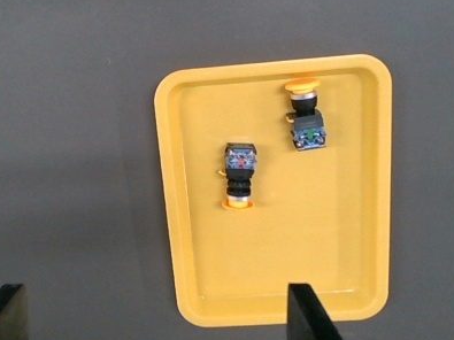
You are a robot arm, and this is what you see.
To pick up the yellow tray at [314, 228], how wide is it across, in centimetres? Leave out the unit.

26.5

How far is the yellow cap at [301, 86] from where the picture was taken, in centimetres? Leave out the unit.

49.4

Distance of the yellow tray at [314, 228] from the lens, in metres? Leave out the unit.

0.565

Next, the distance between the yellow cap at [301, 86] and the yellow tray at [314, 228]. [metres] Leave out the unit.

0.189

